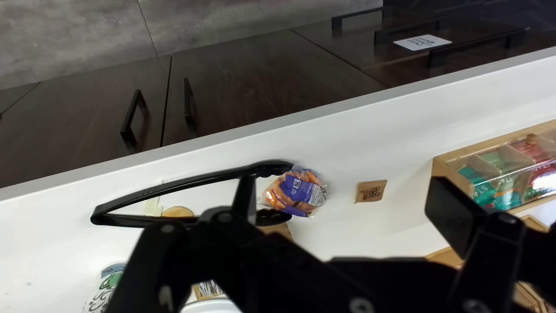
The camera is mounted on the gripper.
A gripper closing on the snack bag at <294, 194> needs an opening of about 4 inches.
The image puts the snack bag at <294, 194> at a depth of 20 inches.
